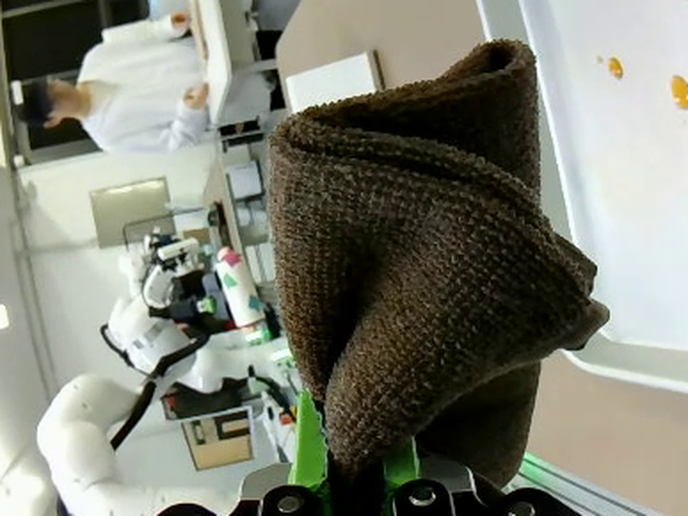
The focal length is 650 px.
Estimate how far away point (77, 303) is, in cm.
576.2
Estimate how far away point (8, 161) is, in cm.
546.2
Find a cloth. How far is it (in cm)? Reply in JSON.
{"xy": [431, 287], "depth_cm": 11.1}
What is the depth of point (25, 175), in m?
5.66
